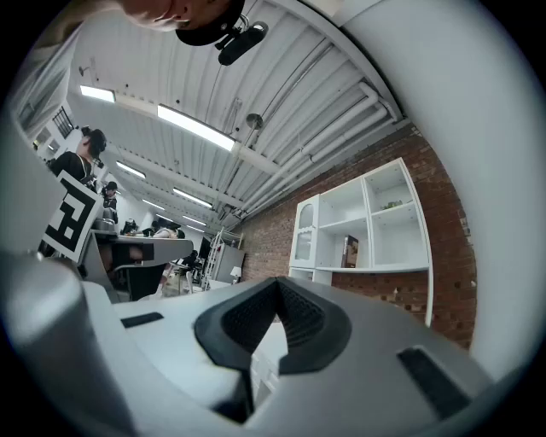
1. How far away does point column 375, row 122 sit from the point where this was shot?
0.83 m.
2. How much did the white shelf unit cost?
can't tell from the photo
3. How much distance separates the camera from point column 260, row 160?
2.00 m.
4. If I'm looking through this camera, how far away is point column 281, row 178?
2.03 m.
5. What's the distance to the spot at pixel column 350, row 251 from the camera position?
0.81 m.
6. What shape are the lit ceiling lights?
long, thin rectangles
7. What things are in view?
gripper, white shelves, brick wall, ceiling lights, pipes, people, black-and-white marker, chair
